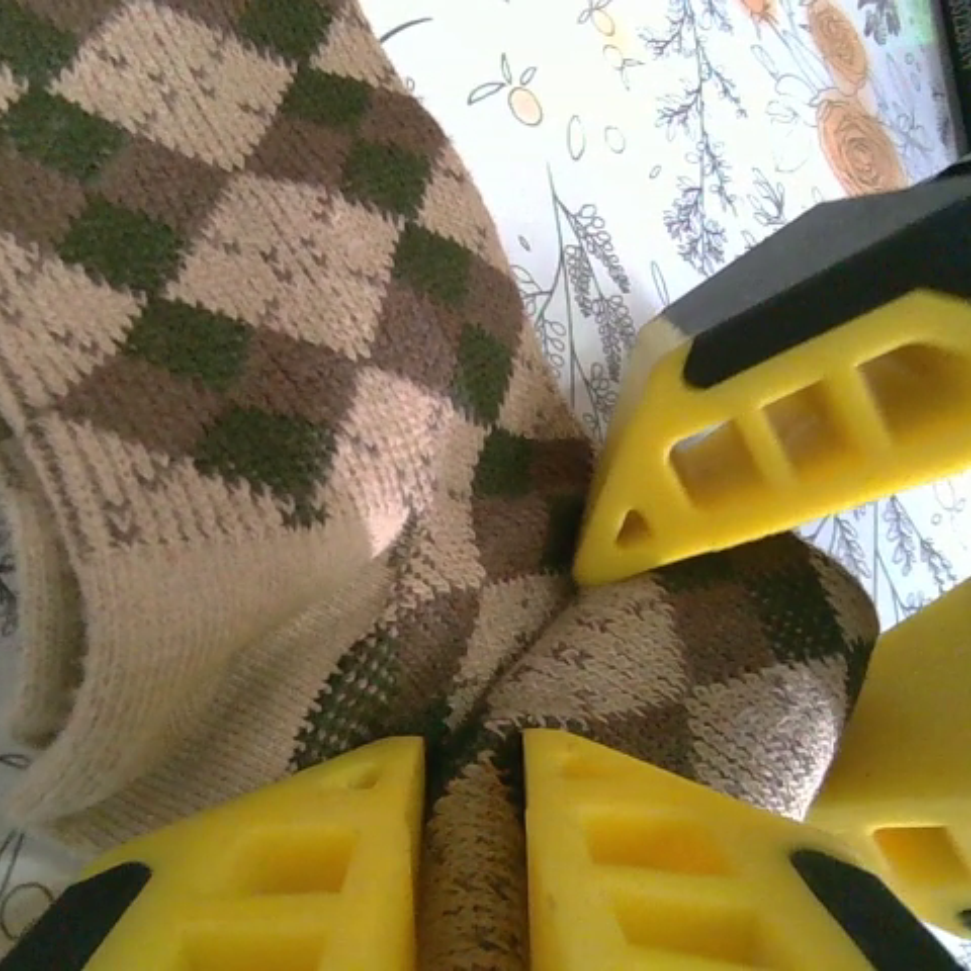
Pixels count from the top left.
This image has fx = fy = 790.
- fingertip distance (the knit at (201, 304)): 6.2 centimeters
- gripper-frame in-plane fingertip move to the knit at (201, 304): left: 2.9 centimeters; up: 5.2 centimeters
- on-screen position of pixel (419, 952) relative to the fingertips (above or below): below
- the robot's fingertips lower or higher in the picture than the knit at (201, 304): lower
